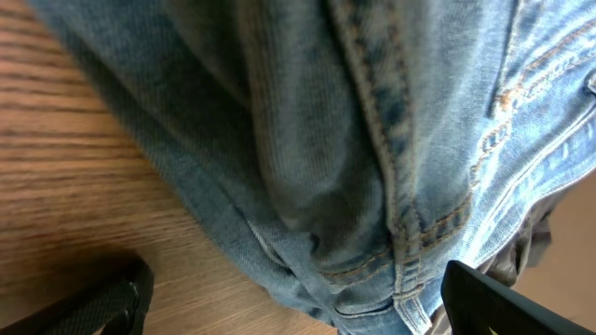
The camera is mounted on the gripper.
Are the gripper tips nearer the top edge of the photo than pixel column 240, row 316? yes
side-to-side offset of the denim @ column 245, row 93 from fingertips 1.1 centimetres to the left
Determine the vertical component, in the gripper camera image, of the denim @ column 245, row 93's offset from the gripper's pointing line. 5.7 centimetres up
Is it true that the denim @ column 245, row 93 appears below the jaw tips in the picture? no
